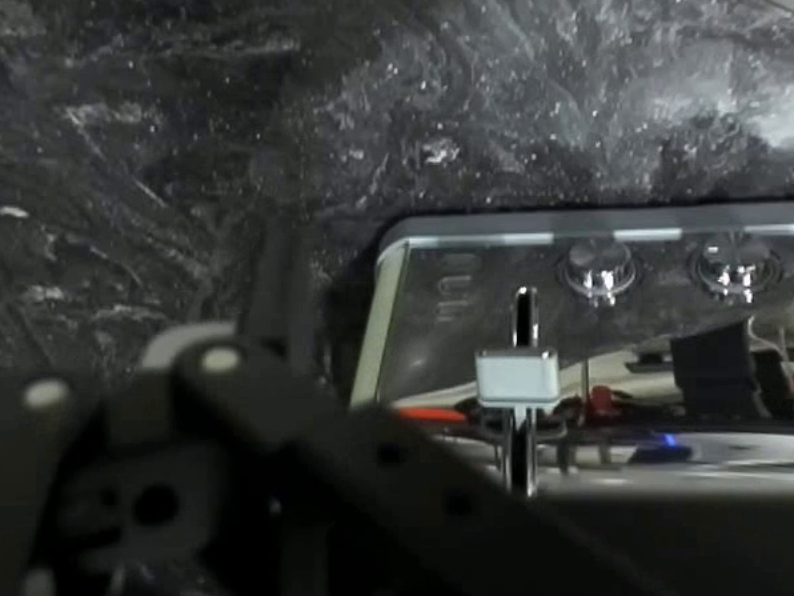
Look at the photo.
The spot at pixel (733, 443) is 5 inches above the work surface.
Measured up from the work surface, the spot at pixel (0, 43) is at 0 inches.
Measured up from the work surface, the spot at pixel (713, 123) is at 0 inches.
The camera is 16 inches above the work surface.
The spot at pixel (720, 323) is 3 inches above the work surface.
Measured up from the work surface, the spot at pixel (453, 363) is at 4 inches.
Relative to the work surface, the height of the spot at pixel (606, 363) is 4 inches.
